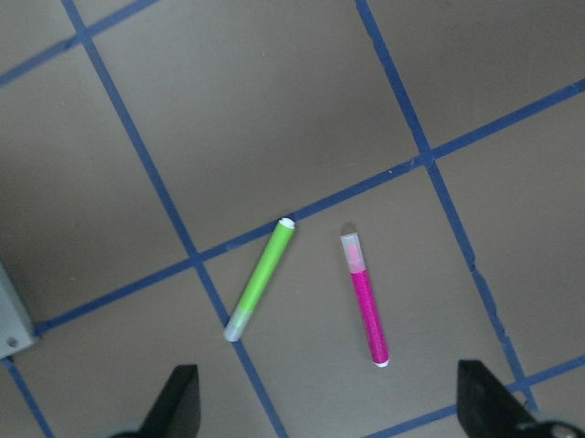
### What distance separates the point at 362,224 from the point at 90,371?
a: 12.5 inches
b: 6.7 inches
a

### Please determine how far apart the point at 107,370 and the point at 325,56 are.
a: 40.9 inches
b: 14.8 inches
c: 24.6 inches
b

### Report the depth value at the point at 79,252.
a: 16.6 inches
b: 58.9 inches
c: 110.9 inches
d: 31.3 inches
a

### From the camera's point of view, which is nearer: the point at 107,370 or the point at 325,56?
a: the point at 325,56
b: the point at 107,370
a

